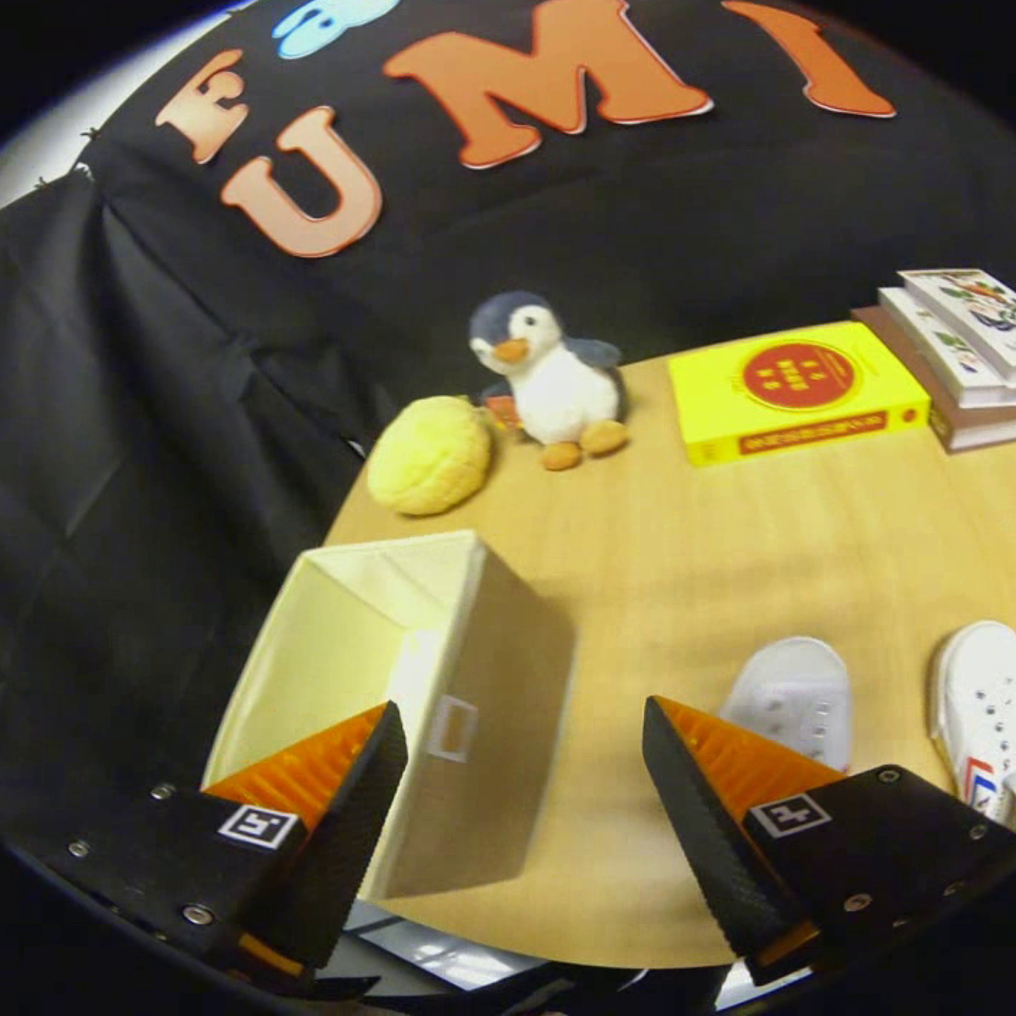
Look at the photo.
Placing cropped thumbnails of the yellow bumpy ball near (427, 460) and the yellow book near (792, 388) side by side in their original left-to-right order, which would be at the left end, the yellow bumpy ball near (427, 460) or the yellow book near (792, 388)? The yellow bumpy ball
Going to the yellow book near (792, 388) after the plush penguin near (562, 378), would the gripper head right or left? Right
